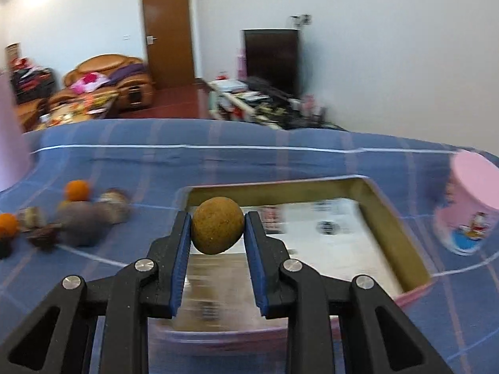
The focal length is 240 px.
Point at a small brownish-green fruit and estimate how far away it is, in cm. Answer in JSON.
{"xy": [217, 230], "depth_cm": 10.8}
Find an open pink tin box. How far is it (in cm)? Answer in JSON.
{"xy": [411, 255], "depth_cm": 14.0}
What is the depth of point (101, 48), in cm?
357.9
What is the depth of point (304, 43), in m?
1.433
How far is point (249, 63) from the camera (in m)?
1.972
